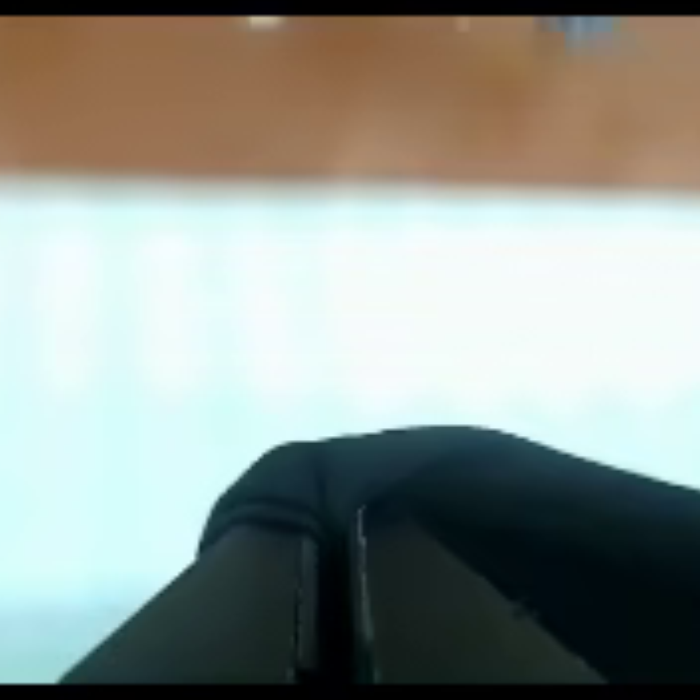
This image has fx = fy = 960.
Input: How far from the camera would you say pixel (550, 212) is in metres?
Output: 0.847
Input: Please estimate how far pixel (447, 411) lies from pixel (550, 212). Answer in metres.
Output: 0.244
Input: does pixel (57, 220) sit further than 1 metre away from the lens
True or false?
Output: false
